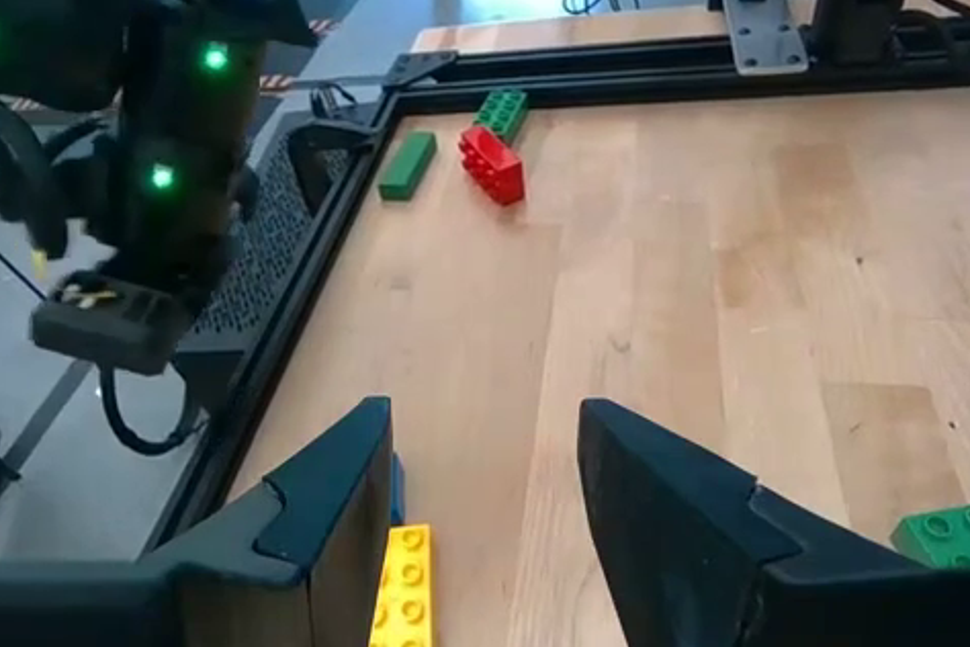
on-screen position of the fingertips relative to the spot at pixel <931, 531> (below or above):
Above.
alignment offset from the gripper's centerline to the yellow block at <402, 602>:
Left by 2 cm, down by 15 cm.
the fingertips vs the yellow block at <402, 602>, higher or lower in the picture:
Higher.
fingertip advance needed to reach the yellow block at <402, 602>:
13 cm.
